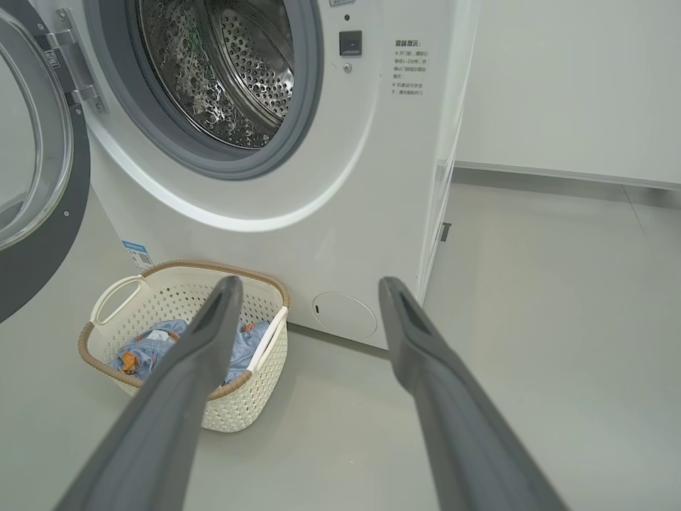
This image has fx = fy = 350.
**How far is the surface at column 415, row 448 to the small blue label sticker at column 137, row 253? No need to be exact.**
About 585mm.

**How far is the surface at column 630, row 436 to the surface at column 468, row 128? No need to be exact.**
About 716mm.

**How far is the surface at column 586, row 72 to the surface at column 206, row 89? No need to be exact.**
About 797mm.

**How far is the surface at column 490, row 258 to the surface at column 665, row 61? No need to be exact.**
About 522mm.

**How far off is the small blue label sticker at column 137, row 253 from whoever took this picture? No need to be exact.**
643mm, roughly.

**Depth of the surface at column 586, row 72 from the viewer? No need to be exact.**
Roughly 797mm from the viewpoint.

**Estimate depth: the surface at column 415, row 448. No need to be exact.**
That's 481mm.

**Estimate depth: the surface at column 468, row 128. No need to be exact.**
934mm.

